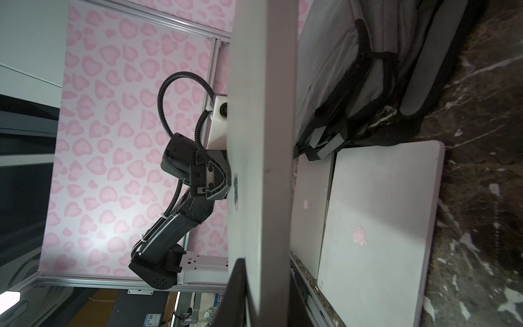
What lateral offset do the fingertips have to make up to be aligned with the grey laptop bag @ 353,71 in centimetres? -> right: 14.6 cm
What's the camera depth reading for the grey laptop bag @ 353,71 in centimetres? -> 28.9 cm
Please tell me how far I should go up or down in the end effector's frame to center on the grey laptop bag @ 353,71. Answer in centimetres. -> up: 8.1 cm
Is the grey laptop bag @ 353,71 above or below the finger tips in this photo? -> above
